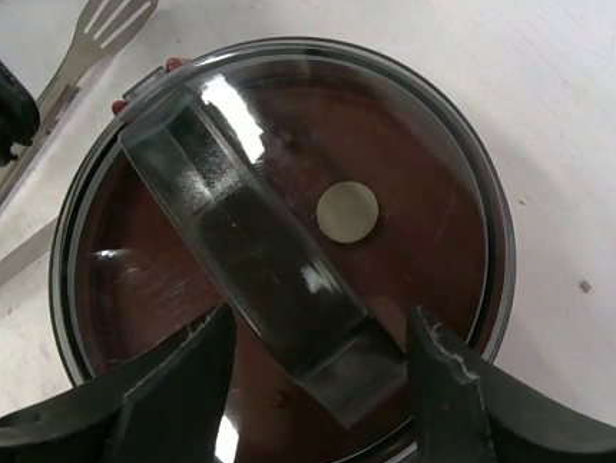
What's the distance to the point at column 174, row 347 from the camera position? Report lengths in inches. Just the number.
4

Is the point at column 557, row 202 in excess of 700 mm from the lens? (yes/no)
No.

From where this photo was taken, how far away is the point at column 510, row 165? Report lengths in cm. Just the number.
31

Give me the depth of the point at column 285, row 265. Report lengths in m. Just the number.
0.13

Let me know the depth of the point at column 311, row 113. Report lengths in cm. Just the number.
19

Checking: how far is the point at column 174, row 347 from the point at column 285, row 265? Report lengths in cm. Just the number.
3

